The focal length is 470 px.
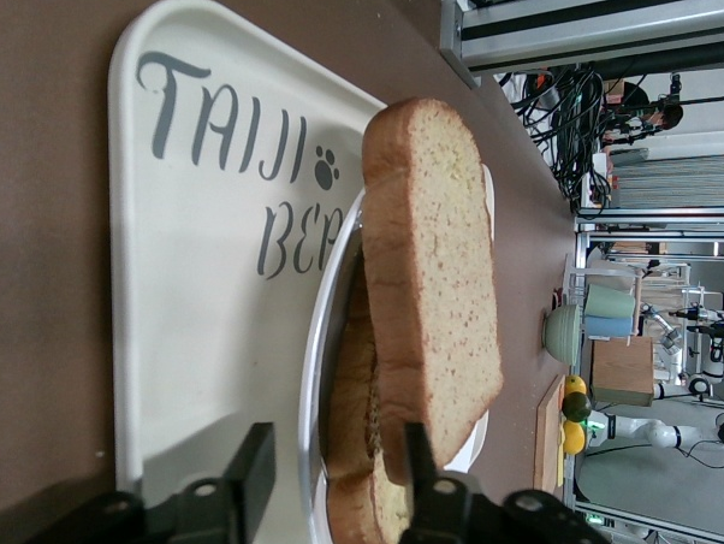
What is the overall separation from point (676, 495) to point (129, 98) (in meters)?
2.820

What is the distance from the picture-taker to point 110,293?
13.0 centimetres

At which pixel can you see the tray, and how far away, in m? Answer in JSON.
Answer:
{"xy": [197, 315], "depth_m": 0.156}

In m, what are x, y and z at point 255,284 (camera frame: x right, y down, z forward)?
(-0.041, 0.005, 0.179)

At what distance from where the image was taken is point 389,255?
0.166 metres

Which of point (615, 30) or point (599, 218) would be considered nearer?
point (615, 30)

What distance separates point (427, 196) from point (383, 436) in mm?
89

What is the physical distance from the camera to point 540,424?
0.857 meters

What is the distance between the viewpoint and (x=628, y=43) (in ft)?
1.019

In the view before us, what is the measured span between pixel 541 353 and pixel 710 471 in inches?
85.12

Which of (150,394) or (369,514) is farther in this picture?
(369,514)

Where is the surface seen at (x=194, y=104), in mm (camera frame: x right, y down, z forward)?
(-55, -55, 152)

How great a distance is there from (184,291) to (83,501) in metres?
0.064

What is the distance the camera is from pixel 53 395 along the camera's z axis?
0.116 metres

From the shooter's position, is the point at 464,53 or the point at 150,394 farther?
the point at 464,53

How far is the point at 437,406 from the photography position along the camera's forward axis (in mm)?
170

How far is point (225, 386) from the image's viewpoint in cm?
16.7

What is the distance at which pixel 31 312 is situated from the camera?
0.111 meters
